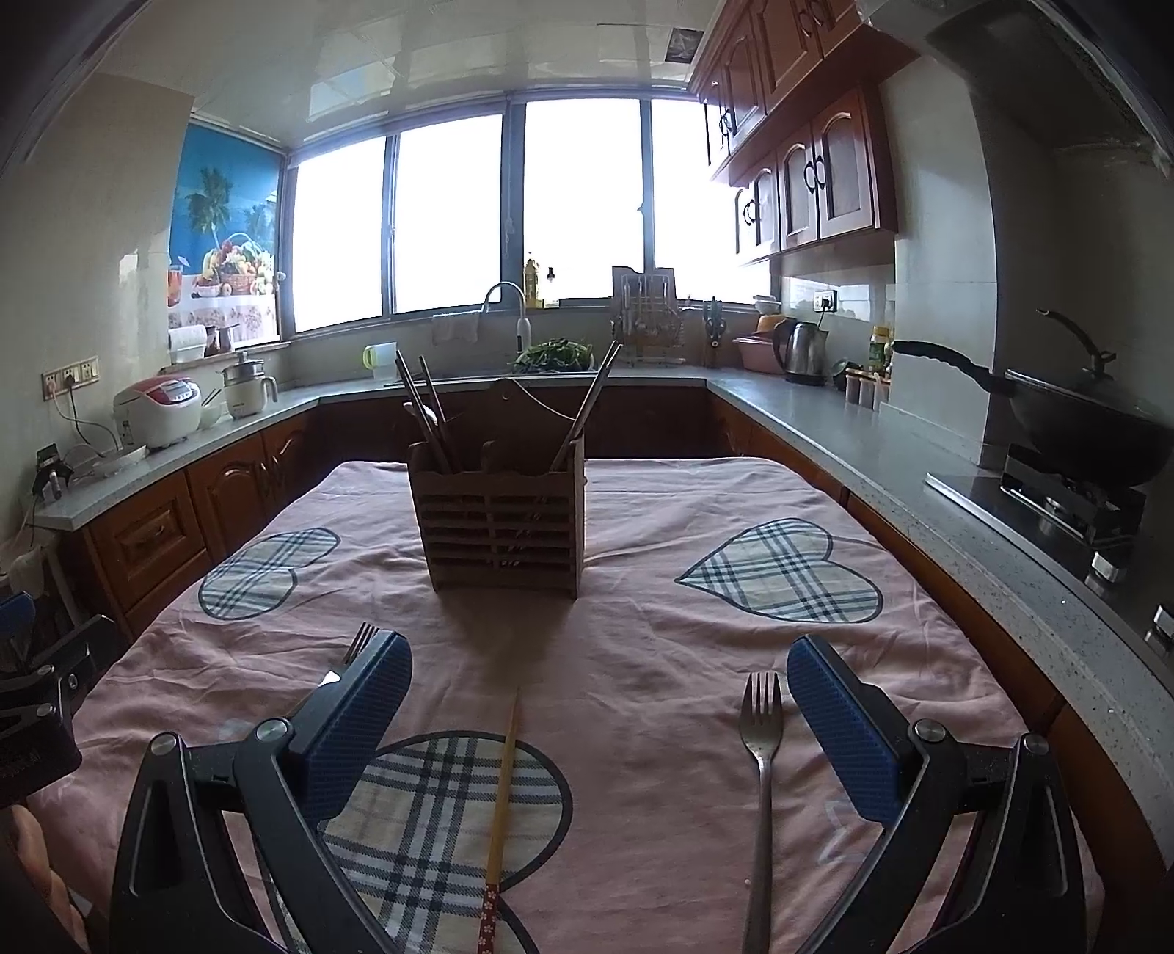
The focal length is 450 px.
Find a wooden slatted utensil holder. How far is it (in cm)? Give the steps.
Pixel: (495, 525)
Opposite edges: (495, 587), (497, 387)
Size in pixels = sqrt((497 - 495)^2 + (587 - 387)^2) = 200 px
True size: about 18.2 cm
Depth = focal length * true size / size in pixels = 450 * 18.2 / 200 = 41.0 cm
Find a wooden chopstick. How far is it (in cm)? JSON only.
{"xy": [491, 866], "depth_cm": 16.5}
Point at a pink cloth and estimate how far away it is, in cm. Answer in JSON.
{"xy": [629, 677], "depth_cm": 29.8}
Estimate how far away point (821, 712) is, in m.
0.087
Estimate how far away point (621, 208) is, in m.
1.846
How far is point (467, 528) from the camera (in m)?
0.383
